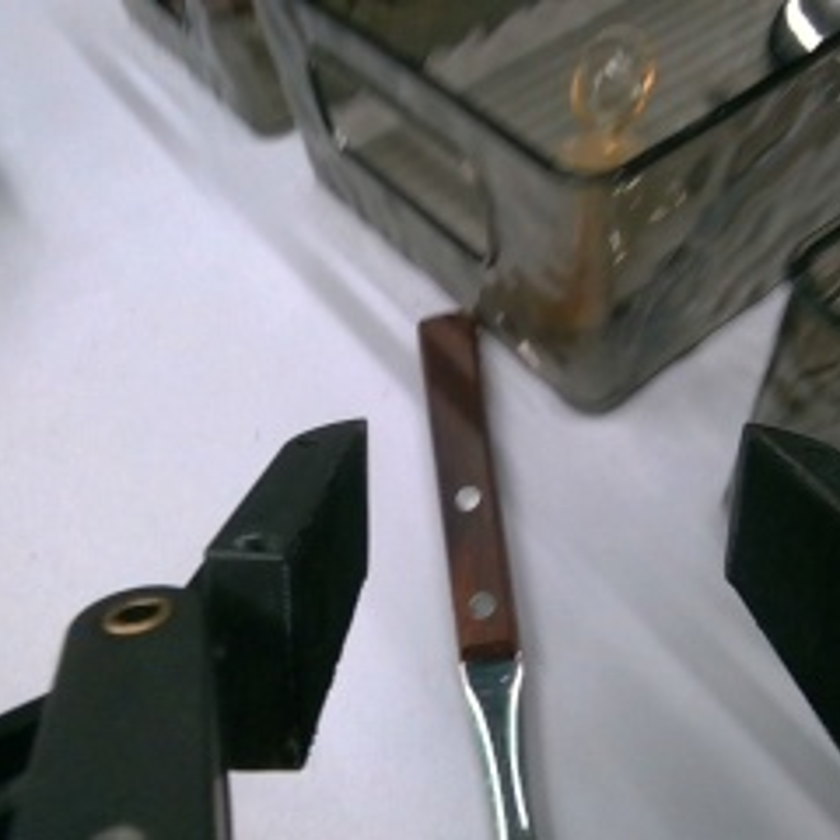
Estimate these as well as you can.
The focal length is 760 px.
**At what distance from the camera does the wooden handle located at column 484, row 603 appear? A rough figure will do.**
It's about 16 centimeters away.

